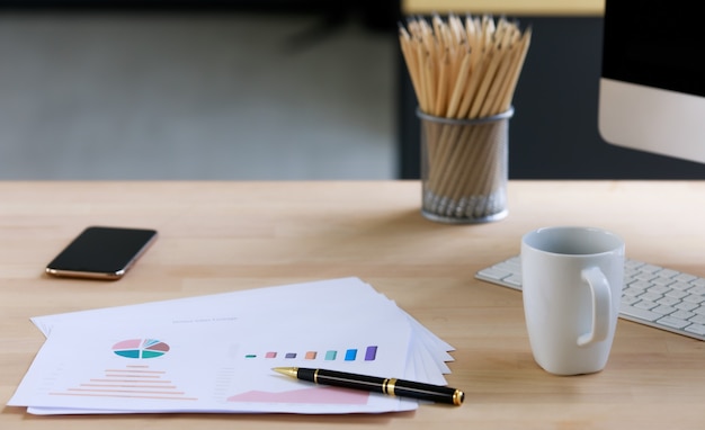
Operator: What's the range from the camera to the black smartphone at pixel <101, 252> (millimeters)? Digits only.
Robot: 1411
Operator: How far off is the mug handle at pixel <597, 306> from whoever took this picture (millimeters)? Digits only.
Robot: 1118
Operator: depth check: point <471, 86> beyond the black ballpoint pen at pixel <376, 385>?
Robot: Yes
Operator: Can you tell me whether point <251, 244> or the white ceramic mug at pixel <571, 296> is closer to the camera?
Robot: white ceramic mug at pixel <571, 296>
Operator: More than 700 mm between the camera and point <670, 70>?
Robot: Yes
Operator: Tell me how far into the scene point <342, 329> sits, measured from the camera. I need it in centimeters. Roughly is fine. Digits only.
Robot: 123
